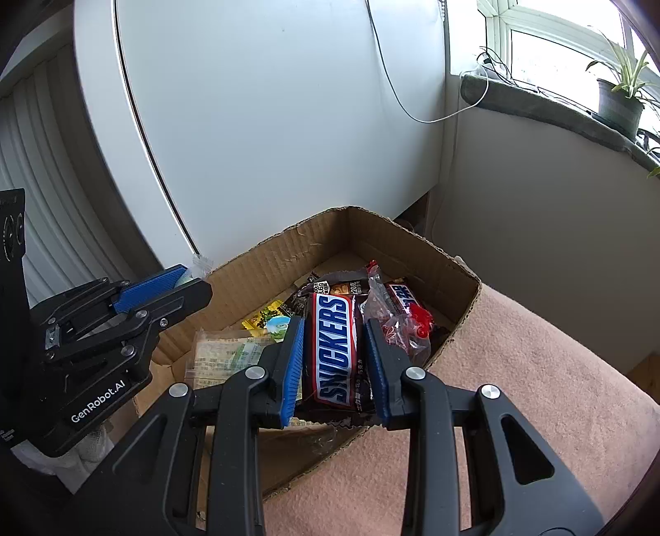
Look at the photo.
Need to know the nearer one: the open brown cardboard box at (x=417, y=252) or point (x=347, y=365).
Answer:
point (x=347, y=365)
Is point (x=308, y=56) at less than 55 cm from the camera?
Answer:
Yes.
Is point (x=314, y=402) farther from the camera than point (x=251, y=164), or is it the other way around?
Answer:
point (x=251, y=164)
Need the closer of point (x=430, y=192) and point (x=134, y=208) to the camera.
Answer:
point (x=134, y=208)
